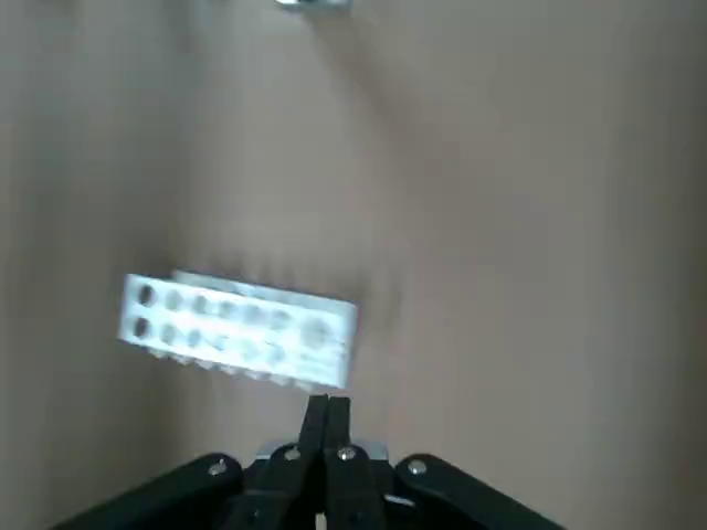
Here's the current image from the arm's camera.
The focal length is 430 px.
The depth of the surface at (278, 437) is 20 inches.
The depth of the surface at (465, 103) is 18 inches.
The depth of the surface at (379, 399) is 19 inches.
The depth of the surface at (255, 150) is 20 inches.
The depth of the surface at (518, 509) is 3 inches.
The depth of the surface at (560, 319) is 18 inches.
